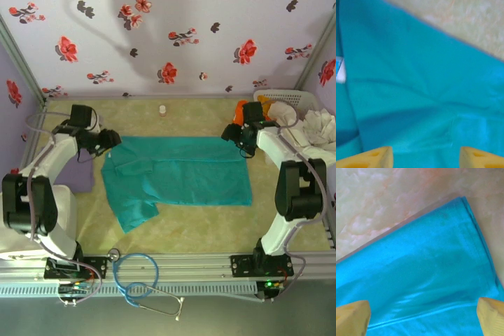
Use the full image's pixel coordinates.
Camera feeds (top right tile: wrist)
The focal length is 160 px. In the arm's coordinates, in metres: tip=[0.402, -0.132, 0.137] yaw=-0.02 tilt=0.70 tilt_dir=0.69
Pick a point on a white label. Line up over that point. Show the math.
White label: at (339, 69)
Where the gripper would land: (376, 113)
Offset right in the image: about -0.039 m
Offset up in the image: about 0.051 m
Image right, in the arm's axes = (cos(yaw), sin(yaw)) = (cos(-0.02), sin(-0.02)) = (1.000, -0.020)
Image up, in the arm's axes = (-sin(yaw), cos(yaw)) = (0.020, 1.000)
Move = offset right * image right + offset up * image up = -0.039 * (1.000, -0.020) + 0.051 * (0.020, 1.000) = (-0.038, 0.052) m
New position = tip + move = (0.402, -0.132) + (-0.038, 0.052) = (0.364, -0.080) m
Distance to move = sqrt((-0.038)^2 + 0.052^2) = 0.064 m
Already lined up (within 0.02 m)? 0.064 >= 0.02, so no
